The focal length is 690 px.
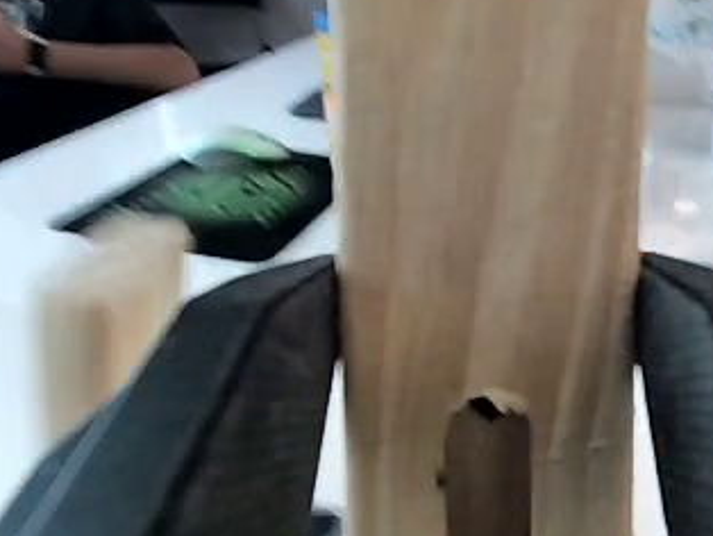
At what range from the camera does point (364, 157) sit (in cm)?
8.8

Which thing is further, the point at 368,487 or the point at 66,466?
the point at 368,487

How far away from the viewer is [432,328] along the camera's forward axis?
90 millimetres

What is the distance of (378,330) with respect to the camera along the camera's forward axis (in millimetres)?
92

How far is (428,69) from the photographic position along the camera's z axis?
84 millimetres

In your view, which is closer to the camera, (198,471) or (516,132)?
(198,471)

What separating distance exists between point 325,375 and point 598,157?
0.146 feet

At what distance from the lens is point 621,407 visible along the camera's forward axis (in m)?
0.09

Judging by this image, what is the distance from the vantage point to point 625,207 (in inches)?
3.22

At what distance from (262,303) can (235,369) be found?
0.01 m

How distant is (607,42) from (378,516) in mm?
70

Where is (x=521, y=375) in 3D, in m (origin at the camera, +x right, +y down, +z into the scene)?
(0.022, 0.014, 0.089)

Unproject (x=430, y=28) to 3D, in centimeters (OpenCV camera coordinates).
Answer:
(0.9, -2.9, 8.3)

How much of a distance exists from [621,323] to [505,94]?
33 millimetres

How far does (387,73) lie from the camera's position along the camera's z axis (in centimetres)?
8.5

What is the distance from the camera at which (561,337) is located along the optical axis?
3.39 inches

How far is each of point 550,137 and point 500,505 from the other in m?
0.05

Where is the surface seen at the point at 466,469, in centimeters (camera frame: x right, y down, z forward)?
(1.5, 2.7, 9.3)

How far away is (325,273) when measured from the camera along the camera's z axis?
0.301ft

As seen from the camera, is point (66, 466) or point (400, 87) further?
point (400, 87)
